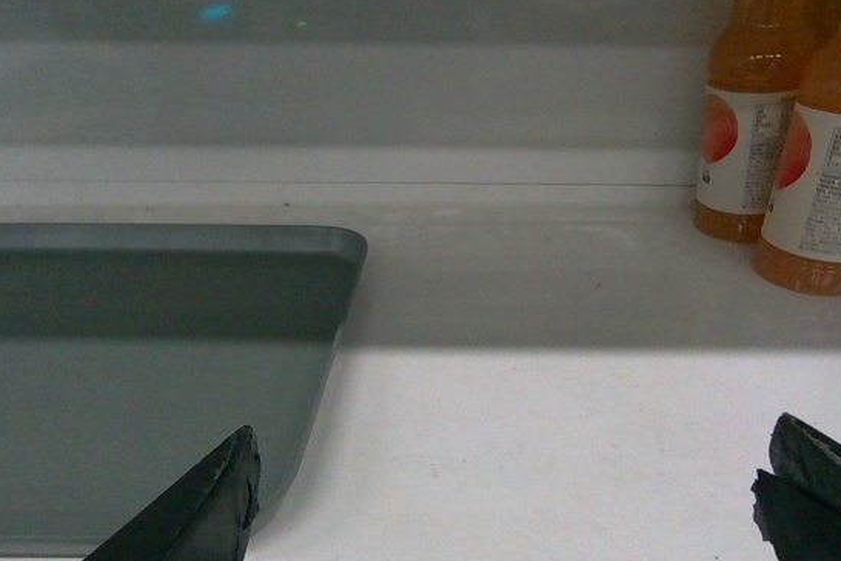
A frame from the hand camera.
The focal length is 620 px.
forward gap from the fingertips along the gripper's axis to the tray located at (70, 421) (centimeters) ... 13
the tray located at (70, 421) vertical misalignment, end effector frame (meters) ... down 0.12
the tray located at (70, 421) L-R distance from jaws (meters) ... left 0.19
